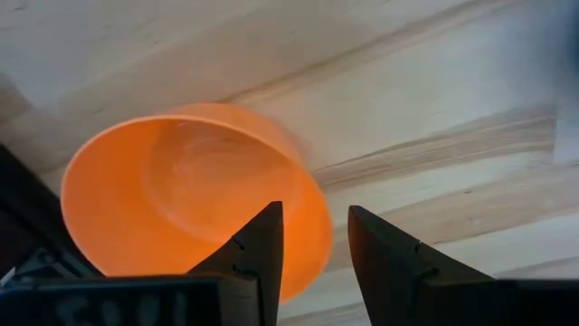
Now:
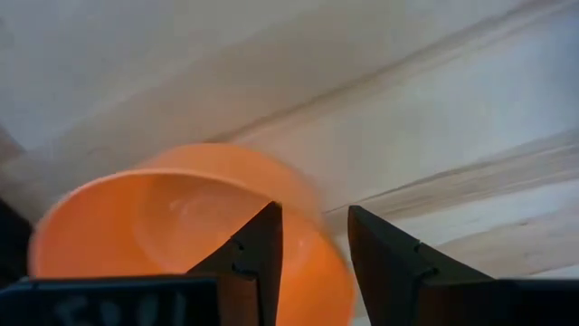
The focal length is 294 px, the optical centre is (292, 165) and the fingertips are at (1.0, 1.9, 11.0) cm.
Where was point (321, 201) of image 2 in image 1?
[309, 162]
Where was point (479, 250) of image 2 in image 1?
[431, 213]
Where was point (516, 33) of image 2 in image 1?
[472, 22]
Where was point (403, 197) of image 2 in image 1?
[367, 164]
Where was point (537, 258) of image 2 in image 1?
[480, 222]
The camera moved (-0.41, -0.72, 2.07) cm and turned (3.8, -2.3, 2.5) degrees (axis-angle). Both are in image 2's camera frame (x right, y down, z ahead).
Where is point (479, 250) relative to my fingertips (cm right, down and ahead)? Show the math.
In image 1: (431, 213)
Lens distortion: small
Without the rotation = (431, 213) rotated by (-3.8, 2.3, -2.5) degrees = (450, 228)
Disparity in x = 450 - 479 = -29 px
Pixels from centre = 450 - 292 = 158 px
Depth = (focal length * move right - pixels from centre * move ahead) / disparity = (294 * (-0.41) - 158 * 2.07) / (-29) = (-120.54 - 327.06) / (-29) = -447.6 / (-29) = 15.4 cm
Right of the camera ~ 10.0 cm
Down from the camera ~ 4.5 cm
Offset = (right, down, depth) - fingertips = (10.0, 4.5, 15.4) - (1.0, 1.9, 11.0) = (9.0, 2.6, 4.4) cm
Is that point where the fingertips would close? no
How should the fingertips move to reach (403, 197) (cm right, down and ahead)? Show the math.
In image 1: (367, 164)
Lens distortion: small
Without the rotation = (367, 164) rotated by (-3.8, 2.3, -2.5) degrees = (380, 180)
Disparity in x = 380 - 403 = -23 px
Pixels from centre = 380 - 292 = 88 px
Depth = (focal length * move right - pixels from centre * move ahead) / disparity = (294 * (-0.41) - 88 * 2.07) / (-23) = (-120.54 - 182.16) / (-23) = -302.7 / (-23) = 13.2 cm
Right of the camera = (x - centre x) * depth / focal length = (403 - 292) * 13.2 / 294 = 5.0 cm
Down from the camera = (y - centre y) * depth / focal length = (197 - 165) * 13.2 / 294 = 1.4 cm
Offset = (right, down, depth) - fingertips = (5.0, 1.4, 13.2) - (1.0, 1.9, 11.0) = (4.0, -0.5, 2.2) cm
Is that point where the fingertips would close? no
